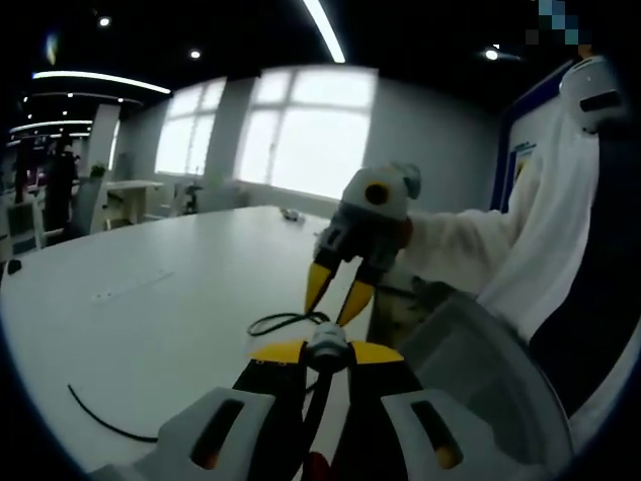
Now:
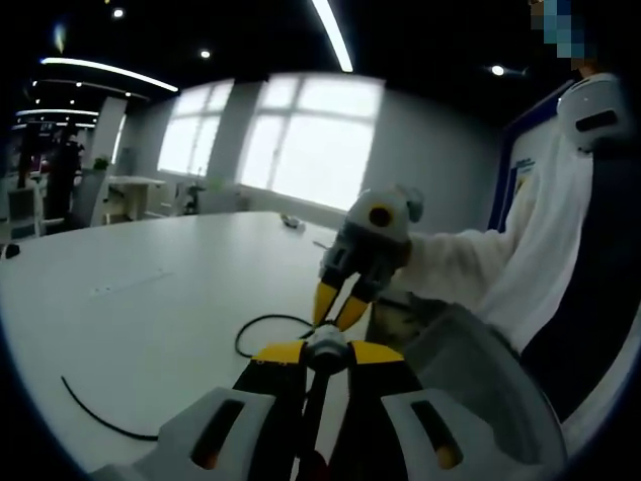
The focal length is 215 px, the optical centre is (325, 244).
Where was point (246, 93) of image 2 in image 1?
[239, 90]
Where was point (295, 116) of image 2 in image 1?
[289, 110]
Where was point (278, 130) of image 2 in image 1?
[274, 124]
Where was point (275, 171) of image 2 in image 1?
[273, 165]
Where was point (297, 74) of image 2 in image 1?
[289, 68]
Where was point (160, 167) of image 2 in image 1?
[157, 169]
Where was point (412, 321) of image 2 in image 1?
[416, 308]
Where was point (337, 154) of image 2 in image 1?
[334, 145]
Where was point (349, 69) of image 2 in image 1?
[342, 60]
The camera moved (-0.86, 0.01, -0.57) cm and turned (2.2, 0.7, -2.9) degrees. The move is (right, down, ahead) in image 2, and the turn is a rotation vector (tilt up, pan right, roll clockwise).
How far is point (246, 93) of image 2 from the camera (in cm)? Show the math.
In image 1: (239, 90)
Lens distortion: too large to triangulate
Depth by eye ≈ 241.5 cm
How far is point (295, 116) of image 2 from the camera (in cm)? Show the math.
In image 1: (289, 110)
Lens distortion: too large to triangulate
Depth by eye ≈ 237.5 cm
